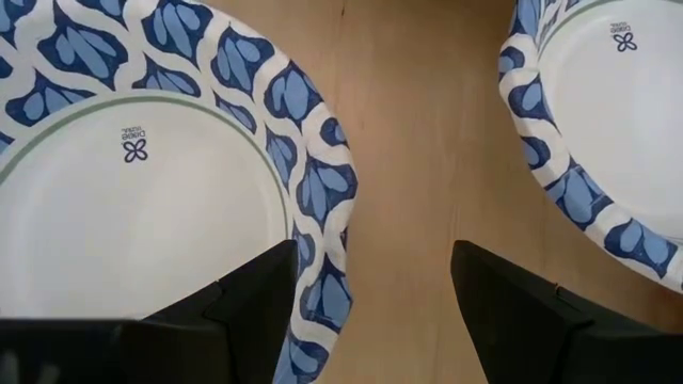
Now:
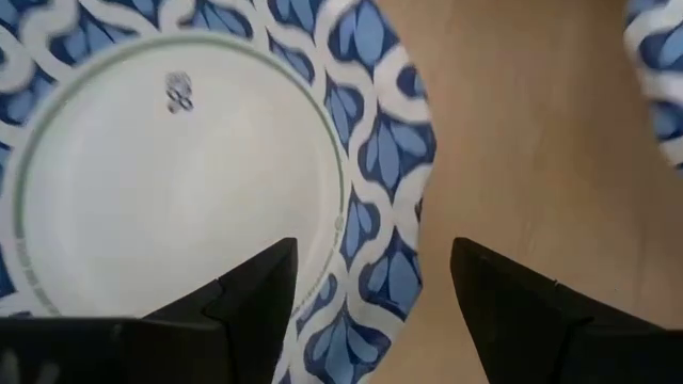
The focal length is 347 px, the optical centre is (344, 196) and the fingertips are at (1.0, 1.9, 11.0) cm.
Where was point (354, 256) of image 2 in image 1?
[295, 282]
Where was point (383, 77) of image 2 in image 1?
[309, 130]
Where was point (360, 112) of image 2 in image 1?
[294, 158]
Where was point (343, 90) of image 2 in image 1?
[280, 139]
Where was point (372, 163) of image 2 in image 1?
[307, 200]
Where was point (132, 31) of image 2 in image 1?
[89, 93]
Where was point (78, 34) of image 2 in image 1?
[36, 98]
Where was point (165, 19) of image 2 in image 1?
[120, 83]
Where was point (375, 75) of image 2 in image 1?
[302, 128]
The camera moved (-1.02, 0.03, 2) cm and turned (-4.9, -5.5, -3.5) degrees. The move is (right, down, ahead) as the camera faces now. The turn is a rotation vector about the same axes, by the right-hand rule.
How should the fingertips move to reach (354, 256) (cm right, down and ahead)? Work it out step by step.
Match in image 1: (295, 282)
Lens distortion: small
Without the rotation = (295, 282) rotated by (4.9, 5.5, 3.5) degrees = (325, 248)
Shift in x = 325 − 354 = -29 px
Pixels from centre = 325 − 344 = -19 px
Depth = (focal length × move right − pixels from centre × move ahead) / shift = (347 × (-1.02) − (-19) × 2) / (-29) = (-353.94 − (-38)) / (-29) = -315.94 / (-29) = 10.9 cm
Right of the camera = (x − centre x) × depth / focal length = (354 − 344) × 10.9 / 347 = 0.3 cm
Down from the camera = (y − centre y) × depth / focal length = (256 − 196) × 10.9 / 347 = 1.9 cm
From the fingertips = (right, down, depth) − fingertips = (0.3, 1.9, 10.9) − (1.0, 1.9, 11.0) = (-0.7, 0.0, -0.1) cm
Between the fingers? yes
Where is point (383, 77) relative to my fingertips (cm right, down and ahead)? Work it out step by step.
Match in image 1: (309, 130)
Lens distortion: small
Without the rotation = (309, 130) rotated by (4.9, 5.5, 3.5) degrees = (347, 98)
Shift in x = 347 − 383 = -36 px
Pixels from centre = 347 − 344 = 3 px
Depth = (focal length × move right − pixels from centre × move ahead) / shift = (347 × (-1.02) − 3 × 2) / (-36) = (-353.94 − 6) / (-36) = -359.94 / (-36) = 10.0 cm
Right of the camera = (x − centre x) × depth / focal length = (383 − 344) × 10.0 / 347 = 1.1 cm
Down from the camera = (y − centre y) × depth / focal length = (77 − 196) × 10.0 / 347 = -3.4 cm
From the fingertips = (right, down, depth) − fingertips = (1.1, -3.4, 10.0) − (1.0, 1.9, 11.0) = (0.1, -5.3, -1.0) cm
Between the fingers? no
